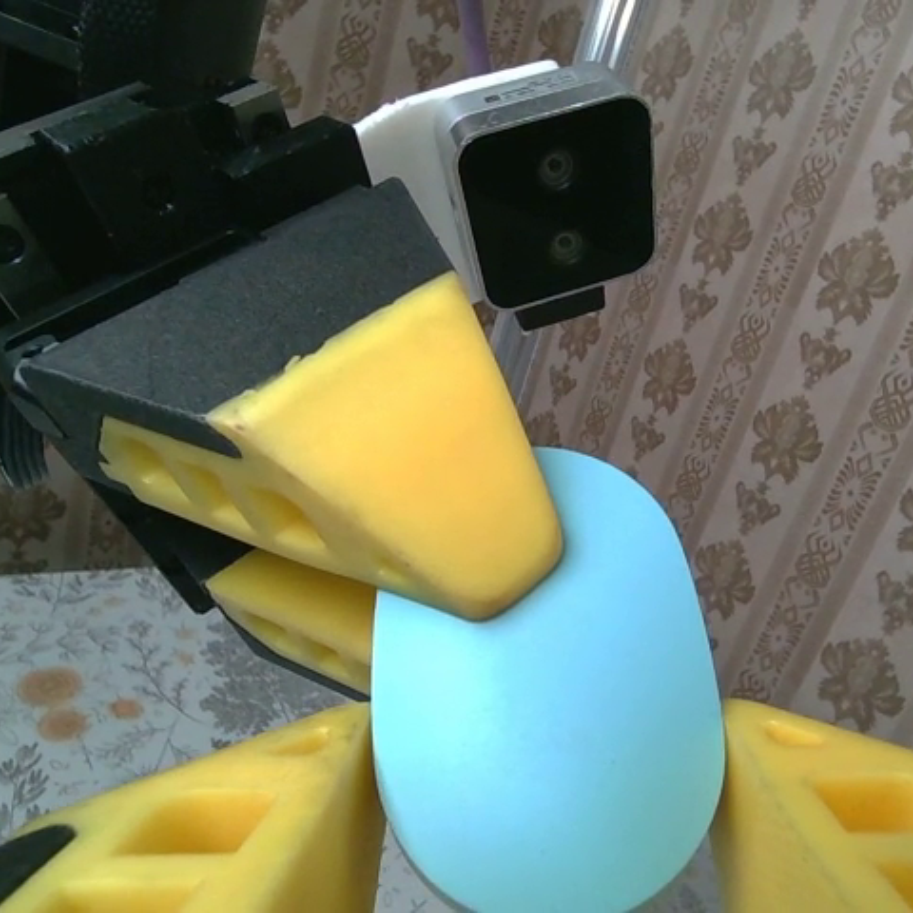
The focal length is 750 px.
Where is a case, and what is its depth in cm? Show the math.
Location: (550, 666)
Edges: (371, 679), (716, 679)
Size in pixels = 716 - 371 = 345 px
Real size ≈ 3.9 cm
Distance = focal length × real size / size in pixels = 750 × 3.9 / 345 = 8.5 cm
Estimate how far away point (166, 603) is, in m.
0.637
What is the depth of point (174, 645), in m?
0.593
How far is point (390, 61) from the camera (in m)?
0.673
